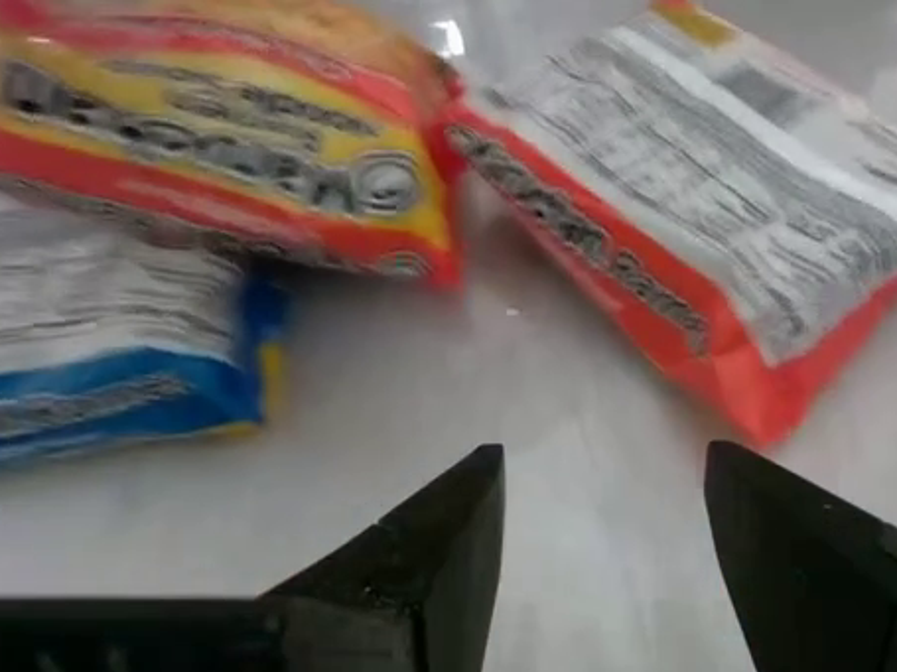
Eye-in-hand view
Query: After a horizontal flip of the image, would the orange-red crinkly packet at column 742, row 209 sit on the right side of the red-and-yellow noodle packet at column 219, row 119?
(A) yes
(B) no
Result: (B) no
Query: Which horizontal direction in the image must a gripper holding the orange-red crinkly packet at column 742, row 209 go to deliver it to the red-and-yellow noodle packet at column 219, row 119, right or left?
(A) left
(B) right
Result: (A) left
